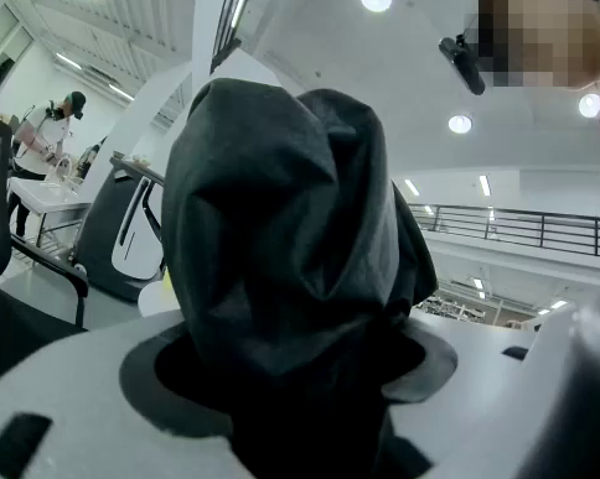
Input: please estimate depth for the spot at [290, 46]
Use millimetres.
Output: 3671 millimetres
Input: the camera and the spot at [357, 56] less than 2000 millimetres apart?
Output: no
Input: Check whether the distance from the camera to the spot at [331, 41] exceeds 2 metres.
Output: yes
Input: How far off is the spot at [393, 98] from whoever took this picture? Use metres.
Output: 4.184 metres
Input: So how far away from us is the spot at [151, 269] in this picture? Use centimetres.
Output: 134.2 centimetres
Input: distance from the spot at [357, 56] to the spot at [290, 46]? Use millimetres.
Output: 1989 millimetres
